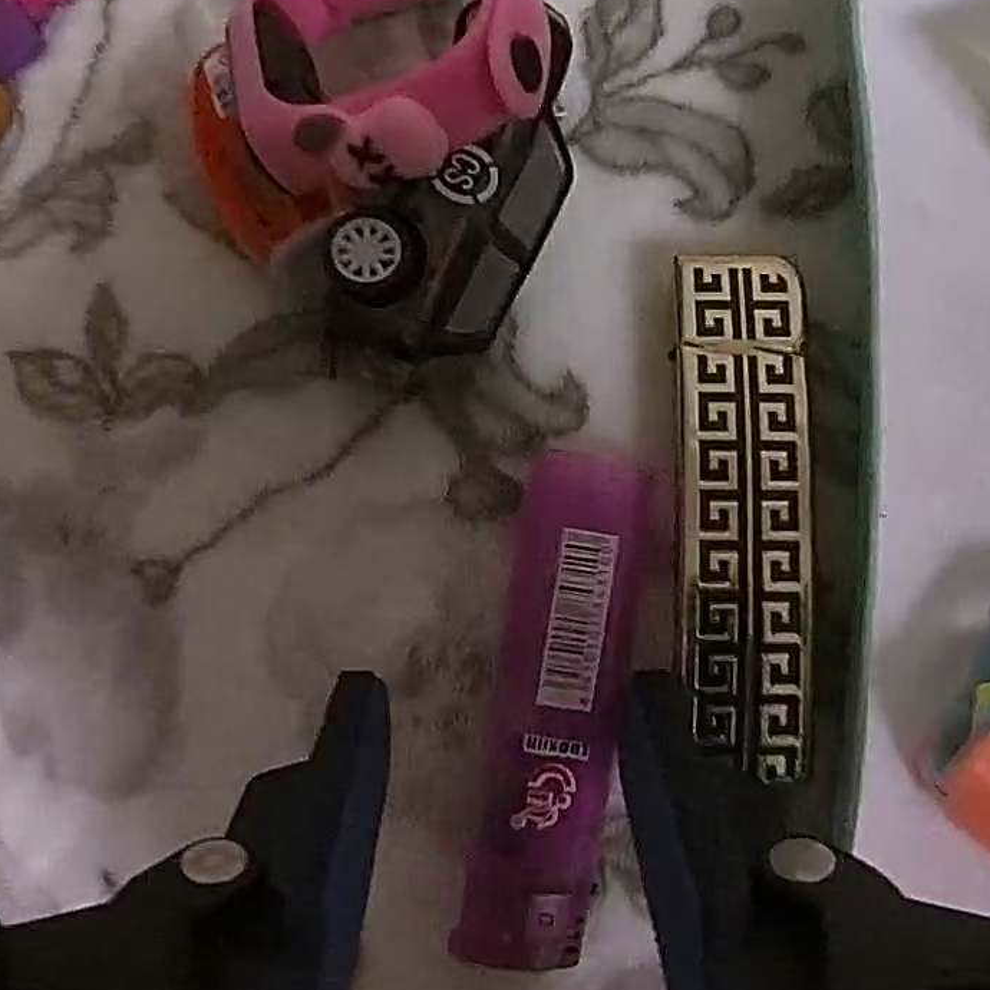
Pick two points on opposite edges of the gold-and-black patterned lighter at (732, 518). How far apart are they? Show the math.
True size ≈ 2.0 cm
Edge pixels: (678, 519), (812, 517)
Size in the image = √((812 − 678)² + (519 − 517)²) = 134 px
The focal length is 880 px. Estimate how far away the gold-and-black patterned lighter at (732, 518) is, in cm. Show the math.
Depth = focal length × true size / size in the image = 880 × 2.0 / 134 = 13.1 cm
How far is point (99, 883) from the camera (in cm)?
13.8
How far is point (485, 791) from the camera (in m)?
0.126
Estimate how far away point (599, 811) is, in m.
0.123
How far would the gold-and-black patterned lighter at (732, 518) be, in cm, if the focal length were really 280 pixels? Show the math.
Depth = focal length × true size / size in the image = 280 × 2.0 / 134 = 4.2 cm
